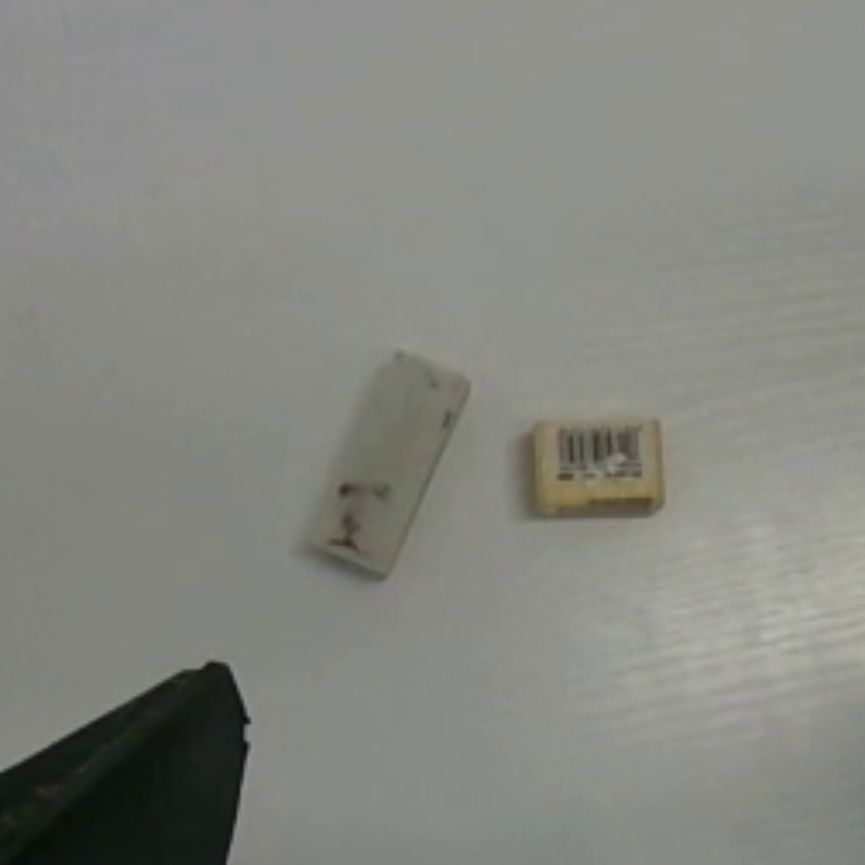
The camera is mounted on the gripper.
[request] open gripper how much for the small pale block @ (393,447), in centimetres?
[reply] 2.1 centimetres.
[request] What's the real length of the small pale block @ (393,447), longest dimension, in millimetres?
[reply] 54 millimetres.
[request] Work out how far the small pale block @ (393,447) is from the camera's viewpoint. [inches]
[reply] 13.1 inches.
